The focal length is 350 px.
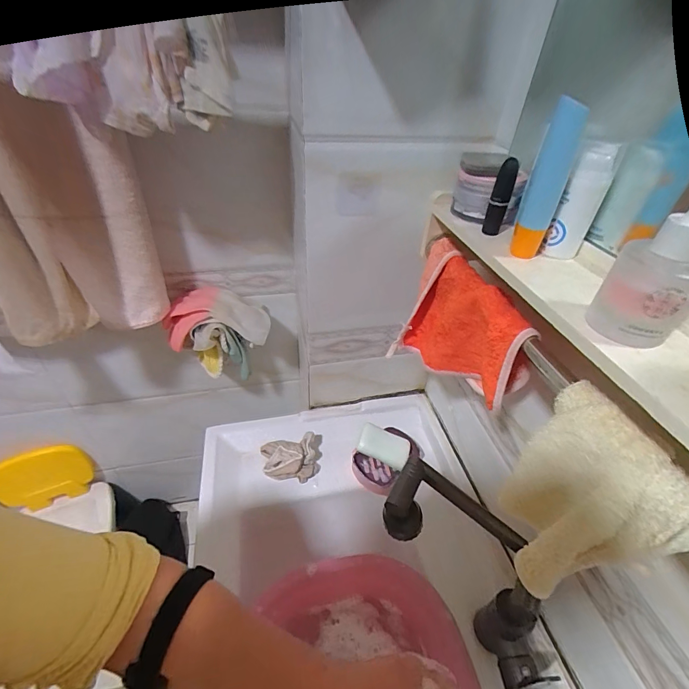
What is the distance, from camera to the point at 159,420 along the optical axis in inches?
41.42

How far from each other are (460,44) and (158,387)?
97.4 centimetres

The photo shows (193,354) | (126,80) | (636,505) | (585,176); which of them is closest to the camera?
(636,505)

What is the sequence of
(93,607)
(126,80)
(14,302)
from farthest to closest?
(14,302)
(126,80)
(93,607)

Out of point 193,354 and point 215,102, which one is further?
point 193,354

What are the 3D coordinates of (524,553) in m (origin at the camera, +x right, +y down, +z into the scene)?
(0.149, 0.173, 0.292)

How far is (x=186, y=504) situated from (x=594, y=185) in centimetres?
153.2

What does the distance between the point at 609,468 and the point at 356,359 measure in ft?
1.583

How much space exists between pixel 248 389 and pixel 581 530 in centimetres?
92.5

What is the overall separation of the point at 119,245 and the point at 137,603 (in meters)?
0.539

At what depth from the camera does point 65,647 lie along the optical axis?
0.832 ft

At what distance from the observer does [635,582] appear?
35.5 centimetres

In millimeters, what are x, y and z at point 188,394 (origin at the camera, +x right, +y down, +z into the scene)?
(-446, 144, 1011)

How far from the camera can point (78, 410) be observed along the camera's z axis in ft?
3.117

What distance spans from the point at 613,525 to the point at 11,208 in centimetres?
75.8

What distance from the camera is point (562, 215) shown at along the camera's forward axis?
1.084ft

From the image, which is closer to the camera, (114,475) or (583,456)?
(583,456)

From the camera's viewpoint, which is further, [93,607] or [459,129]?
[459,129]

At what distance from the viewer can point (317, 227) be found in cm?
51.8

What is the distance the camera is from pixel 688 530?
208 millimetres

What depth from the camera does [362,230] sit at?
535 millimetres

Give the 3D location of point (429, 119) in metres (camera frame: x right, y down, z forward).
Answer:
(0.110, -0.289, 0.454)

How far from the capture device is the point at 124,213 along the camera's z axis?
56.6cm
